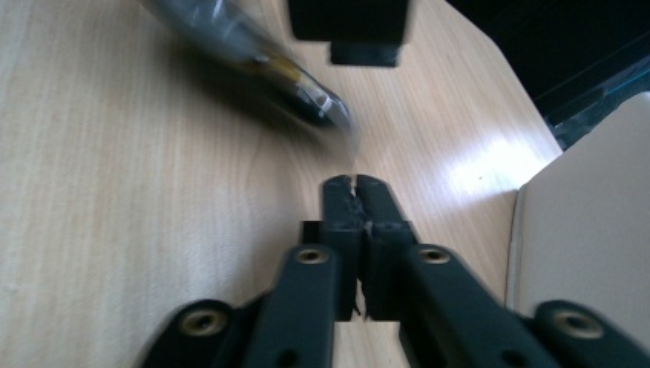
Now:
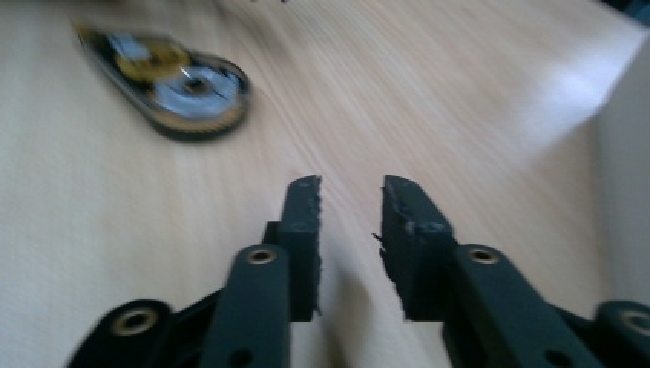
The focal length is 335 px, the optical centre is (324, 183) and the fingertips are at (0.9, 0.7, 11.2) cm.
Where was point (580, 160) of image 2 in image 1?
[502, 221]
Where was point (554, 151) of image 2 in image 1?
[486, 205]
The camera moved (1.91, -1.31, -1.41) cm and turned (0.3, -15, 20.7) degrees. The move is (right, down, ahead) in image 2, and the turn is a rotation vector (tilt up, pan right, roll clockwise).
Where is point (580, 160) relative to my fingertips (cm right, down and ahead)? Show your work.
Match in image 1: (502, 221)
Lens distortion: small
Corrected for the turn = (502, 221) rotated by (-0.3, 15, -20.7) degrees = (637, 134)
Shift in x = 637 − 580 = 57 px
Pixels from centre = 637 − 324 = 313 px
Depth = (focal length × move right − pixels from centre × move ahead) ÷ shift = (335 × 1.91 − 313 × (-1.41)) ÷ 57 = (639.85 − (-441.33)) ÷ 57 = 1081.18 ÷ 57 = 19.0 cm
Right of the camera ≈ 14.7 cm
Down from the camera ≈ -1.3 cm
From the fingertips = (right, down, depth) − fingertips = (14.7, -1.3, 19.0) − (0.9, 0.7, 11.2) = (13.8, -2.0, 7.8) cm
Between the fingers? no
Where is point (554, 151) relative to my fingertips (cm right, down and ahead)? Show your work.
Match in image 1: (486, 205)
Lens distortion: small
Corrected for the turn = (486, 205) rotated by (-0.3, 15, -20.7) degrees = (608, 124)
Shift in x = 608 − 554 = 54 px
Pixels from centre = 608 − 324 = 284 px
Depth = (focal length × move right − pixels from centre × move ahead) ÷ shift = (335 × 1.91 − 284 × (-1.41)) ÷ 54 = (639.85 − (-400.44)) ÷ 54 = 1040.29 ÷ 54 = 19.3 cm
Right of the camera ≈ 13.4 cm
Down from the camera ≈ -1.9 cm
From the fingertips = (right, down, depth) − fingertips = (13.4, -1.9, 19.3) − (0.9, 0.7, 11.2) = (12.5, -2.6, 8.1) cm
Between the fingers? no
